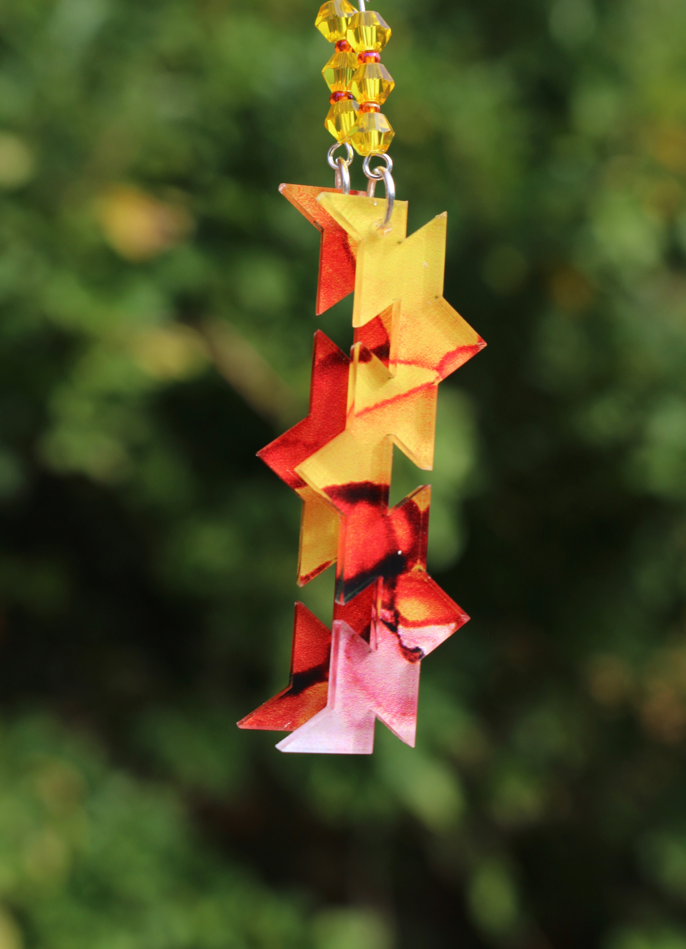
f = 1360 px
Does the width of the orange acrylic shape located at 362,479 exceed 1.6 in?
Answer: Nope
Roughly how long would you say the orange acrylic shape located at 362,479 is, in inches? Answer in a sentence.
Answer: I'd guess 2.2 in.
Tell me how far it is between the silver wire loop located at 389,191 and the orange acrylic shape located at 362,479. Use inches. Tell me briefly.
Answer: About 1.1 in, straight-line.
